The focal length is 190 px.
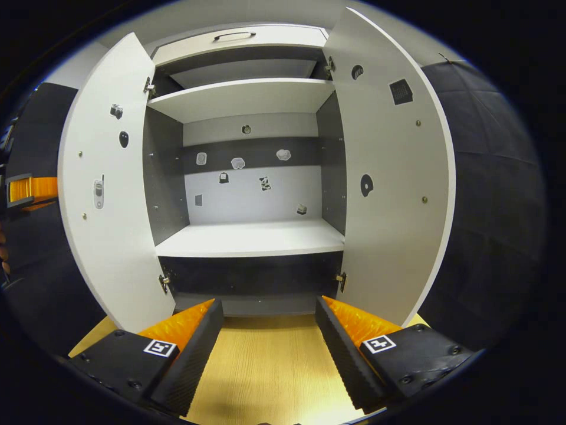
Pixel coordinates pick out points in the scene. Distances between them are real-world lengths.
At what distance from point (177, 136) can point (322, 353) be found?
871 mm

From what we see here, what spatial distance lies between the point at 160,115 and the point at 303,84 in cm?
41.4

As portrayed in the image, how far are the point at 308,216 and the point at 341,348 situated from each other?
1.940 feet

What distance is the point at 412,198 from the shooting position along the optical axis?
0.598 ft

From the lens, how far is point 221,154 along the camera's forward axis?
591 mm

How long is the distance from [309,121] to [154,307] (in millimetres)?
780

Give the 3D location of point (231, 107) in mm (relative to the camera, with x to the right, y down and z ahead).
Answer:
(-151, -374, 486)

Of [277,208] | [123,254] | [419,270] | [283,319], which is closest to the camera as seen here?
[419,270]

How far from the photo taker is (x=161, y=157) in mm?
436

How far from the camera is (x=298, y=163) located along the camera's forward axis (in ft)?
2.030

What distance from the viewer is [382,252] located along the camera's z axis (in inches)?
9.82

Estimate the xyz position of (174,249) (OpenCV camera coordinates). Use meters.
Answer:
(-0.254, 0.099, 0.385)

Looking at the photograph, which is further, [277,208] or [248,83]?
[277,208]

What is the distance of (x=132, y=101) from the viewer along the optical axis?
24.0cm

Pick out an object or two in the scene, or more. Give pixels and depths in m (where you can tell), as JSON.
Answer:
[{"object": "wooden floor", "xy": [267, 378]}, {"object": "open grey shoe cabinet", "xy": [247, 177], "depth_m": 0.616}]

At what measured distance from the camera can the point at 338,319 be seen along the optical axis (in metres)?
0.105

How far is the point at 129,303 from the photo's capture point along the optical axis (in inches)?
8.94

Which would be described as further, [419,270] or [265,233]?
[265,233]
